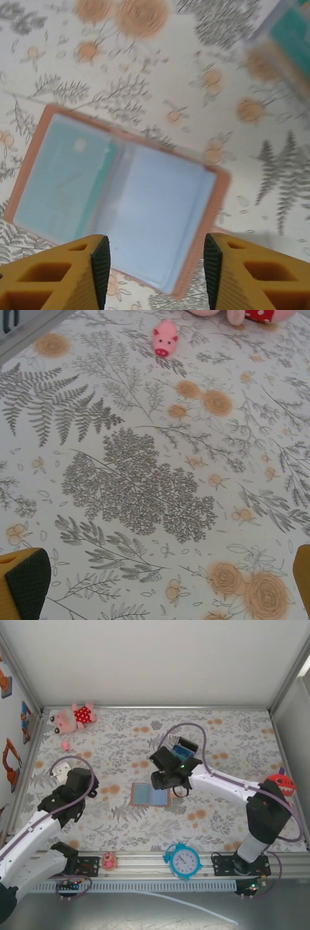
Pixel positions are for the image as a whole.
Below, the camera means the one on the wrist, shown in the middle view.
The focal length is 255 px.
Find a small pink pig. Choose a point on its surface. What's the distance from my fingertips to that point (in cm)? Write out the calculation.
Where the fingertips would meet: at (170, 559), depth ≈ 9.3 cm
Small pink pig: at (165, 339), depth ≈ 31.8 cm
Ahead = object depth - fingertip depth = 31.8 - 9.3 = 22.5 cm
Right of the fingertips ≈ -0.2 cm
Down from the fingertips ≈ -19.3 cm
Straight-line distance = √(ahead² + right² + down²) = √(22.5² + (-0.2)² + (-19.3)²) = 29.6 cm
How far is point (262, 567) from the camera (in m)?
0.25
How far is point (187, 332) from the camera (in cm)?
36.4
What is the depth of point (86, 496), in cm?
24.3
